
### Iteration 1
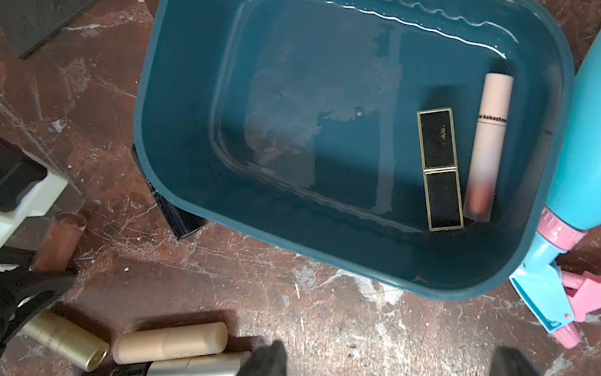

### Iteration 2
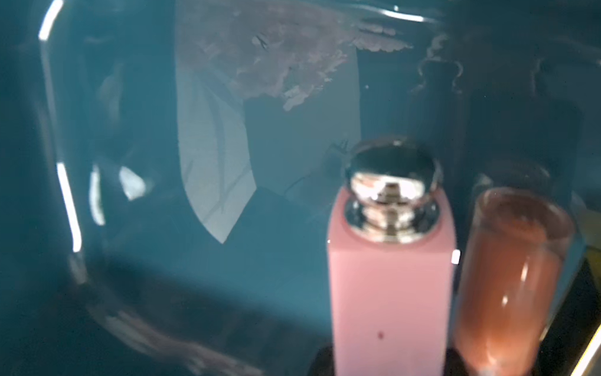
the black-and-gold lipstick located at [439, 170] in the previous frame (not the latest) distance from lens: 24.8 cm
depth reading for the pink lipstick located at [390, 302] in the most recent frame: 6.3 cm
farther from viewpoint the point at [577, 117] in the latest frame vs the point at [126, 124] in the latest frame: the point at [126, 124] in the latest frame
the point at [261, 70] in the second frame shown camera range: 11.2 cm
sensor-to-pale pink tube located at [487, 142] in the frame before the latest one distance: 23.8 cm
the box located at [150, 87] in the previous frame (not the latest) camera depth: 26.6 cm
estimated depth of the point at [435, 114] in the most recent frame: 9.6 cm
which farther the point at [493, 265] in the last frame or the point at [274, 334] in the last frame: the point at [274, 334] in the last frame
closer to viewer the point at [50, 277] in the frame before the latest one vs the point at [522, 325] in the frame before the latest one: the point at [522, 325] in the frame before the latest one
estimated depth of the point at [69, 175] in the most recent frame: 15.8 cm
